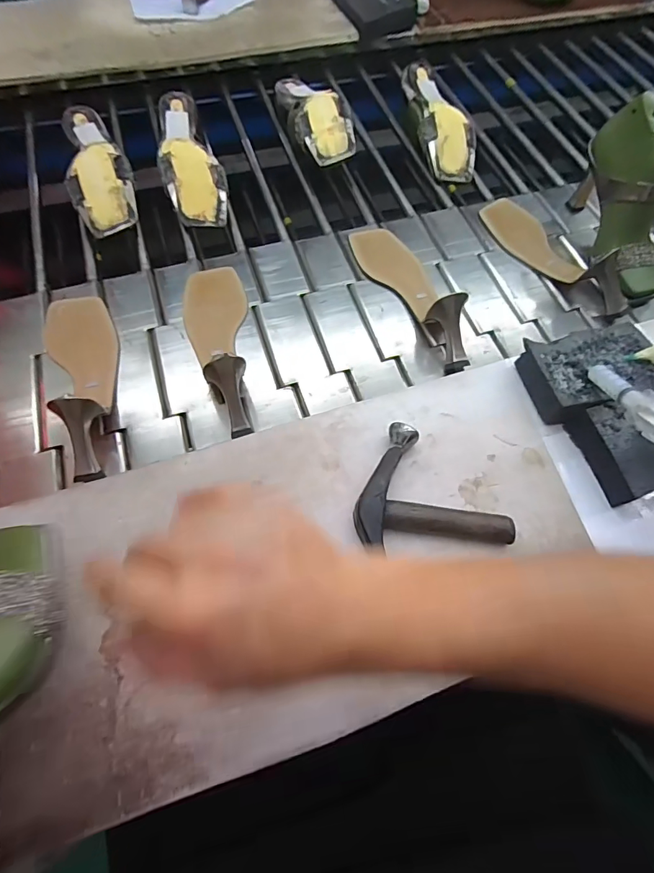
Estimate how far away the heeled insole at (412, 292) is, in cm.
54.9
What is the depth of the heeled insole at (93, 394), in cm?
47.4
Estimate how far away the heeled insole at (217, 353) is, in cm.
50.7
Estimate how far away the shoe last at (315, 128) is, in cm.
67.8
